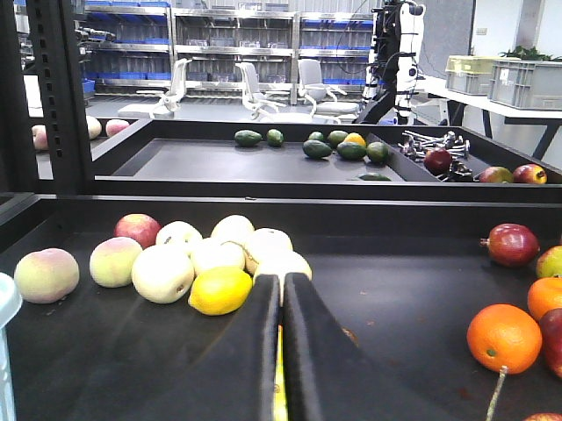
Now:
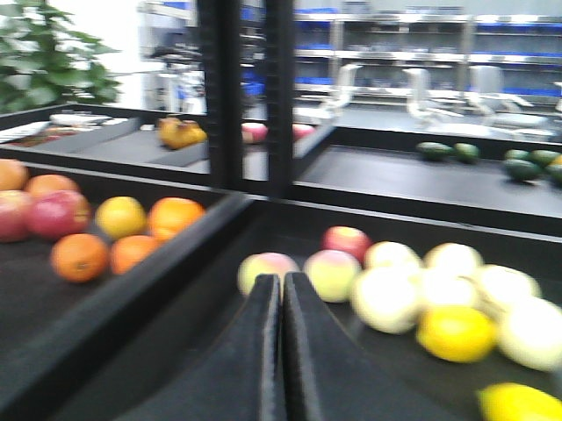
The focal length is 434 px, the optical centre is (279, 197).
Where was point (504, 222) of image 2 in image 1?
[284, 193]
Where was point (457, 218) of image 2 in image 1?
[244, 194]
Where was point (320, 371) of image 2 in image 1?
on the gripper
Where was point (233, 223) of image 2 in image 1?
[11, 224]
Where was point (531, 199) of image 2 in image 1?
[320, 172]
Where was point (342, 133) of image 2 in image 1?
[160, 126]
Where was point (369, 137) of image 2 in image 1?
[187, 128]
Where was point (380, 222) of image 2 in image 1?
[172, 205]
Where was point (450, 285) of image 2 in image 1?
[218, 250]
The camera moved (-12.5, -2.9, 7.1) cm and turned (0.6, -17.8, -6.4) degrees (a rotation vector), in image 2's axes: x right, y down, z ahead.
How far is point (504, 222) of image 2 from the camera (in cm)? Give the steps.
Match in image 1: (284, 193)
Lens distortion: small
Without the rotation = (284, 193) rotated by (-0.6, 17.8, 6.4) degrees = (424, 206)
Shift in x = 424 - 504 = -80 px
Pixels from centre = 424 - 279 = 145 px
Depth = (focal length × move right - pixels from centre × move ahead) / shift = (434 × (-12.5) - 145 × 7.1) / (-80) = (-5425 - 1029.5) / (-80) = -6454.5 / (-80) = 80.7 cm
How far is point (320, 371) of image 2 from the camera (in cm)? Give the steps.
Match in image 1: it moves with the camera, so can't triangulate
Depth by eye ≈ 7.2 cm
